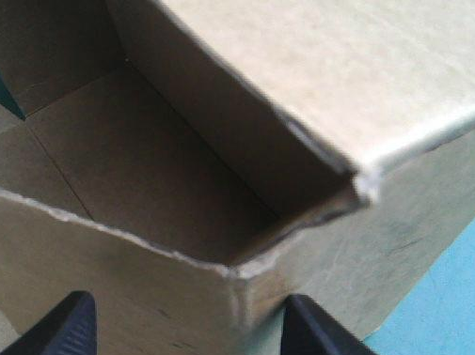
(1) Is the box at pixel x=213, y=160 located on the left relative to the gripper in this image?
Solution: no
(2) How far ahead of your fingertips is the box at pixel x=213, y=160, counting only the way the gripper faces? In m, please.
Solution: 0.23 m from the fingertips.
